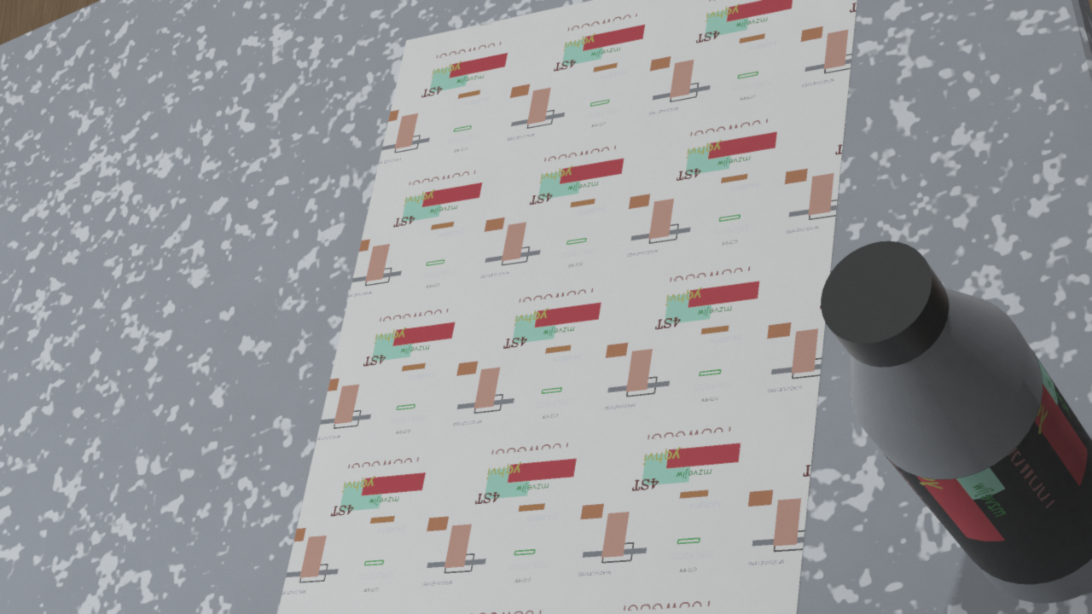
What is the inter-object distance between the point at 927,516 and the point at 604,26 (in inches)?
10.82

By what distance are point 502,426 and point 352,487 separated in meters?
0.066

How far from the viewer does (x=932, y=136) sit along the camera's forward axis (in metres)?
0.738

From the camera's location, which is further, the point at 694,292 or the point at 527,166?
the point at 527,166

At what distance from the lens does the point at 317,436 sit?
81.2 centimetres

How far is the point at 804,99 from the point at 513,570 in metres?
0.205

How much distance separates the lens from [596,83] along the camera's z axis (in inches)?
32.78

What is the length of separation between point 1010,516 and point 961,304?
0.072m

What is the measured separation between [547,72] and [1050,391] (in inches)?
13.09

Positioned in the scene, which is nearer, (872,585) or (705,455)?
(872,585)

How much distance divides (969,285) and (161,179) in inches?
15.66

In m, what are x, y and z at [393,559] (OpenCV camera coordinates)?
(-0.056, 0.092, 0.762)

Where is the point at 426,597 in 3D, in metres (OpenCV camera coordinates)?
(-0.043, 0.104, 0.746)

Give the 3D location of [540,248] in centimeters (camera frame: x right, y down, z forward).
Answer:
(-0.2, -2.2, 80.3)

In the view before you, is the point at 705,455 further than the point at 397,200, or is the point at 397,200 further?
the point at 397,200

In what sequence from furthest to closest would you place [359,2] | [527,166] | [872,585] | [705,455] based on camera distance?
[359,2] → [527,166] → [705,455] → [872,585]

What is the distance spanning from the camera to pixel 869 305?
20.90 inches

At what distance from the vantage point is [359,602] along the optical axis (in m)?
0.760

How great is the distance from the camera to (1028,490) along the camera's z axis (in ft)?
1.886

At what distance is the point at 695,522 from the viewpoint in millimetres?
706

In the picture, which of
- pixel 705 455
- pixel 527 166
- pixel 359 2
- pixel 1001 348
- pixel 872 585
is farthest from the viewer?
pixel 359 2

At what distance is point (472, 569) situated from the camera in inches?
29.24

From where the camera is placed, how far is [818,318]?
0.723 m
